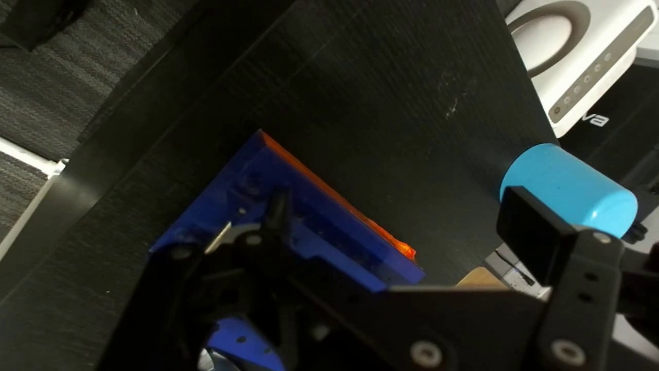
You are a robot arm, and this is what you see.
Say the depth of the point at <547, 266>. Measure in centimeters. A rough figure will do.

12

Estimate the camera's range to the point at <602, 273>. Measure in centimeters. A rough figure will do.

9

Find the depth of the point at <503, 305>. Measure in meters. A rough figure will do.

0.08

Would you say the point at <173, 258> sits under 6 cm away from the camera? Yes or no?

no

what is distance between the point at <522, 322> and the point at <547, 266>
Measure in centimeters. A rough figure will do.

5

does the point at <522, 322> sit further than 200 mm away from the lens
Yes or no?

no

